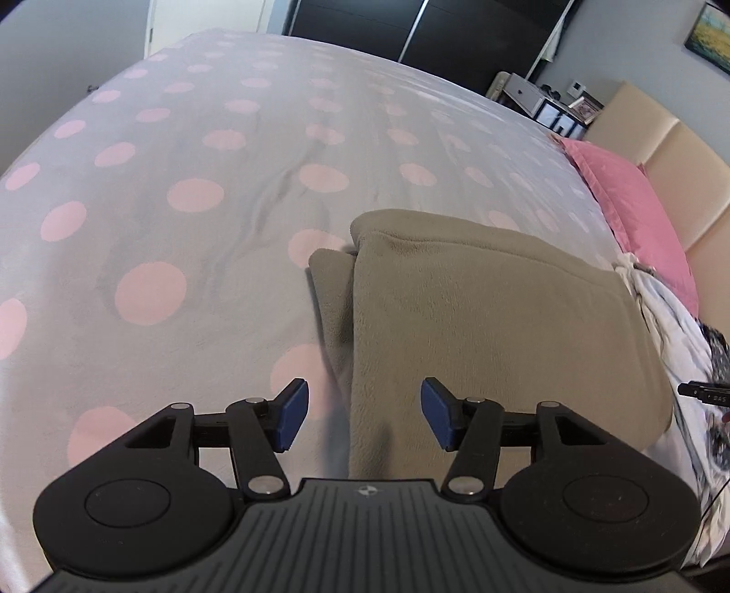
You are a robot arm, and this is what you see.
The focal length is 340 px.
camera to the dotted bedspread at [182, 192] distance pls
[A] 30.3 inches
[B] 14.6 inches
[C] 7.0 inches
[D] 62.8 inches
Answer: [B]
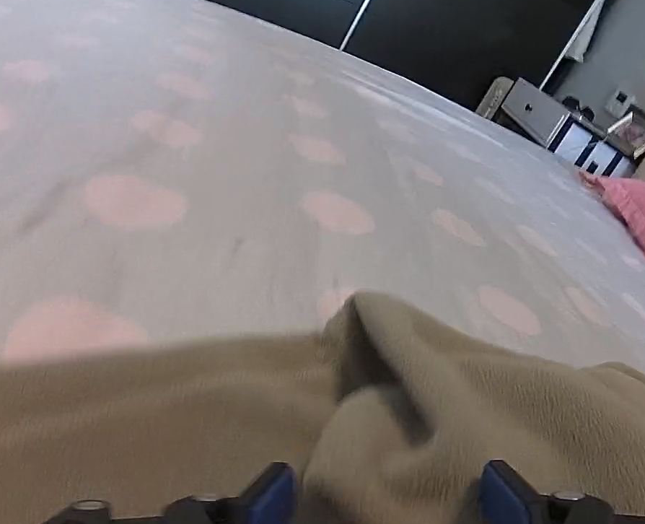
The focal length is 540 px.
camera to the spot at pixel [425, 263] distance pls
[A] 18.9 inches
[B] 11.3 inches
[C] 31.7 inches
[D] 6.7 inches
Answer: [A]
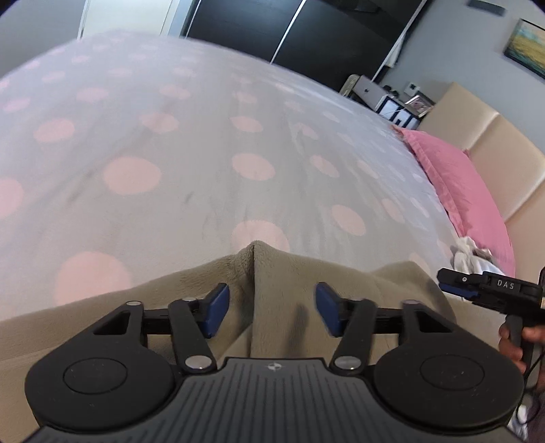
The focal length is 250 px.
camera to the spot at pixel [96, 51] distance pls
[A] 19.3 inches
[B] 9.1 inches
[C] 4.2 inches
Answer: [A]
